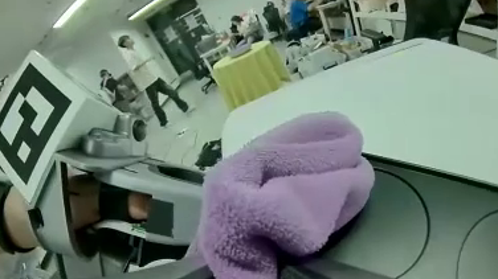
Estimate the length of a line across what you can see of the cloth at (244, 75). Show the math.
Actual size ≈ 63.9 cm
Edge pixels: (219, 88), (280, 59)
Size in pixels = √((280 − 219)² + (88 − 59)²) = 68 px
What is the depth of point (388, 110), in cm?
29.1
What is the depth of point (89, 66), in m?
3.92
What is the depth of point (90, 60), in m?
3.85
